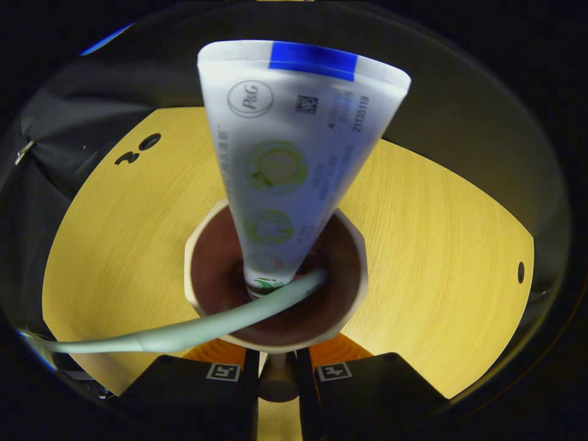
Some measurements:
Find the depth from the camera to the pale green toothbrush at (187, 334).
Its depth is about 6 centimeters.
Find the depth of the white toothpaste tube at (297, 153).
Its depth is about 5 centimeters.
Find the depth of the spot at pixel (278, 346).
Its depth is about 7 centimeters.
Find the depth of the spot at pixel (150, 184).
Its depth is about 24 centimeters.
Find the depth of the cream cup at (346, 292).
Its depth is about 8 centimeters.
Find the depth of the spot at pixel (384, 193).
Its depth is about 23 centimeters.
